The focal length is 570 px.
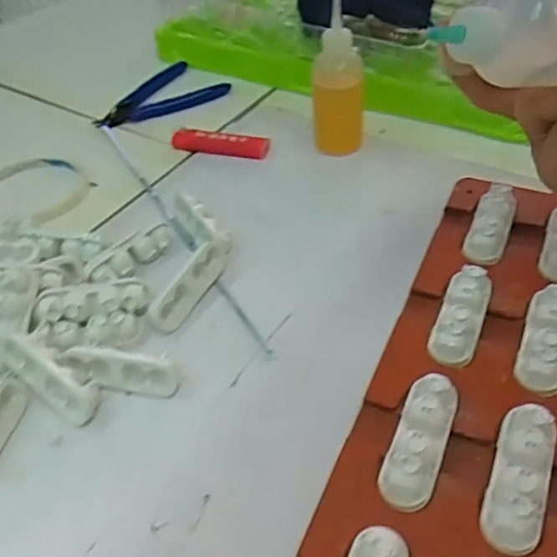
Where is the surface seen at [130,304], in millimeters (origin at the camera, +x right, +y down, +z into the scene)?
(-82, 14, 317)

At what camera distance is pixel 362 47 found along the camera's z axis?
0.478 m

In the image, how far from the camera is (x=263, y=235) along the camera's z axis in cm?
38.2

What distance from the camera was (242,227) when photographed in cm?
38.1

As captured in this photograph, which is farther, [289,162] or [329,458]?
[289,162]

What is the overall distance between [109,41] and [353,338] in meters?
0.478

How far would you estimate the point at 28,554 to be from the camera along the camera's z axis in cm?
23.9

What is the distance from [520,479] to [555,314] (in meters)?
0.090

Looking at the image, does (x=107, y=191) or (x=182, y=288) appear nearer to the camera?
(x=182, y=288)

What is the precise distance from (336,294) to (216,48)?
1.063 ft

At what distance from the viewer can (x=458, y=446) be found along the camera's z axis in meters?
0.246

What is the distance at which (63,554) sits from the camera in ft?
0.785

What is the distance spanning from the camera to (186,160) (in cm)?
43.7

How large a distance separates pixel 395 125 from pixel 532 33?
9.49 inches

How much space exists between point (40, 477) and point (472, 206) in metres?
0.280

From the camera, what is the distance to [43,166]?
17.49 inches

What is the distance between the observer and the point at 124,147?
466mm

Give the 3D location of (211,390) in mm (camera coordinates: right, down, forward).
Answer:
(-34, 57, 291)

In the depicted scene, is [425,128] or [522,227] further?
[425,128]

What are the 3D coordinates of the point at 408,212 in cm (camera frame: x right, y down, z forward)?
(8.9, -4.5, 39.1)

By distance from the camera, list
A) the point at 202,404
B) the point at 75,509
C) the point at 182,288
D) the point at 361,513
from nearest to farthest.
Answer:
the point at 361,513, the point at 75,509, the point at 202,404, the point at 182,288

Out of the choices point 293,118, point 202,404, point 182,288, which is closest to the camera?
point 202,404

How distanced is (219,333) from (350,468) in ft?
0.366
